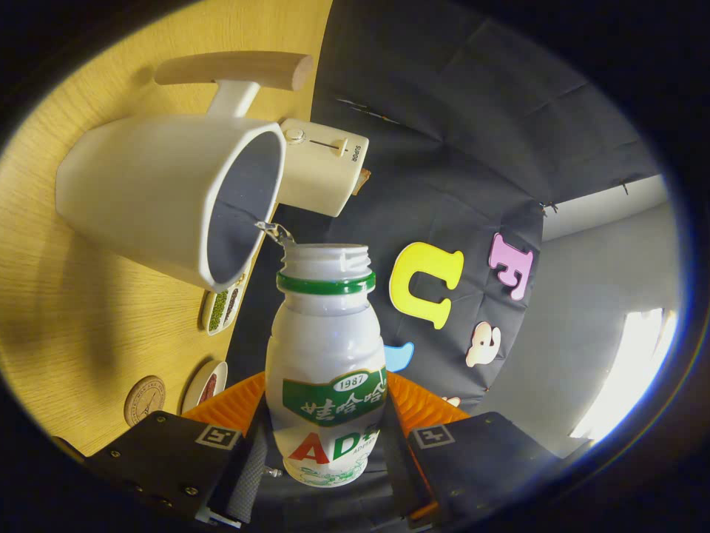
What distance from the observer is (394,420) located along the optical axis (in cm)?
8.7

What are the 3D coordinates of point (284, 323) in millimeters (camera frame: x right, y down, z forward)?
(-27, 25, 89)

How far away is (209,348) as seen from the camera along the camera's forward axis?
370 millimetres

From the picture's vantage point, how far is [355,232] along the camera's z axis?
0.759 meters

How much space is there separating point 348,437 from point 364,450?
0.027m

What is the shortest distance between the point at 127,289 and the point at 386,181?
2.612 ft

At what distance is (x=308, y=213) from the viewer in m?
0.719

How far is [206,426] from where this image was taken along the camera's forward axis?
5.9 cm

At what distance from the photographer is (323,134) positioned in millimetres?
326

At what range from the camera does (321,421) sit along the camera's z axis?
8.2 cm

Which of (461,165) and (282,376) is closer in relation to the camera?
(282,376)

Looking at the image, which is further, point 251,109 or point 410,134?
point 410,134

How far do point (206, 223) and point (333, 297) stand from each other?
51 mm

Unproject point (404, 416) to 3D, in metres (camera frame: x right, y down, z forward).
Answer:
(0.024, 0.074, 0.086)

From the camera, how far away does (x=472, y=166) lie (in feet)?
2.768

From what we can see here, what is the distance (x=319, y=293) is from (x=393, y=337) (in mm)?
784

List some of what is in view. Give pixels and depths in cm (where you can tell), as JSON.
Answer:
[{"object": "round cork coaster", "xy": [144, 400], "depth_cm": 13.0}, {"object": "wooden table", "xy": [72, 311]}, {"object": "wooden handle", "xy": [234, 69]}, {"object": "cream appliance", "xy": [323, 166], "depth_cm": 33.4}, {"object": "white cup", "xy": [160, 192], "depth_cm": 5.1}, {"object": "white plastic bottle", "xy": [323, 355], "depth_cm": 8.3}]

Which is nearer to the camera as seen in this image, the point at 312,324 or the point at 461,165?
the point at 312,324
